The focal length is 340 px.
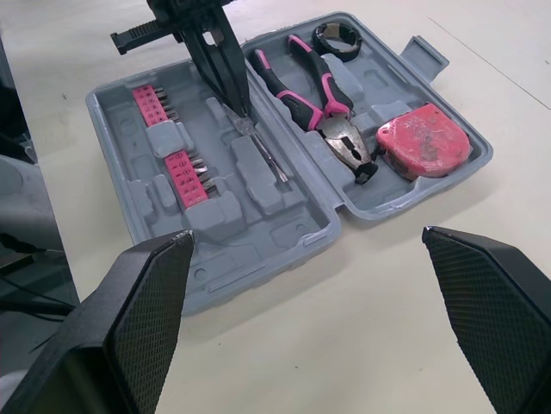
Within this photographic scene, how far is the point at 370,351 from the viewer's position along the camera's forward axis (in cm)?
19.4

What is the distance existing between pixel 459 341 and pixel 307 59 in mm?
267

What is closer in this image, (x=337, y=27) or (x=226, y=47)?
(x=226, y=47)

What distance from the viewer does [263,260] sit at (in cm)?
21.7

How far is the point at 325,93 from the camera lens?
0.27 metres

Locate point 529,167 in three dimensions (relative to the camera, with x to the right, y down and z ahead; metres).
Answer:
(0.197, -0.031, 0.263)

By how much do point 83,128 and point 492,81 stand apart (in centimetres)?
36.5

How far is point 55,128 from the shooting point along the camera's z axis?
27.7cm

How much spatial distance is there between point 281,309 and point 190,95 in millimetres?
188

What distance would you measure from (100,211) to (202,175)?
0.08 meters

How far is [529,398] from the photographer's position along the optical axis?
0.06 meters

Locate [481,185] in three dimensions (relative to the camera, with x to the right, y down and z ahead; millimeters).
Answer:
(154, -16, 254)

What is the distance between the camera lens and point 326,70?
0.28 metres

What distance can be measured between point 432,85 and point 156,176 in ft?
0.83

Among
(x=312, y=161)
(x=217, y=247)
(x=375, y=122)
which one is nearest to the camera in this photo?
(x=217, y=247)

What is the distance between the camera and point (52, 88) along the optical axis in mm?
300

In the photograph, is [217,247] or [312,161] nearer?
[217,247]

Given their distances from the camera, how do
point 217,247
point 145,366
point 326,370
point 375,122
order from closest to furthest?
point 145,366
point 326,370
point 217,247
point 375,122

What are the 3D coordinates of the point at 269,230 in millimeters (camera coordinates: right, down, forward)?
(-5, 15, 220)

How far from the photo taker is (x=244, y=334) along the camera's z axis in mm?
196

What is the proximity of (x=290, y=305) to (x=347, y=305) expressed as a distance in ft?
0.11

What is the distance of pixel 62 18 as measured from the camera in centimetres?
35.1

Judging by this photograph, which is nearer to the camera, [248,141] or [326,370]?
[326,370]
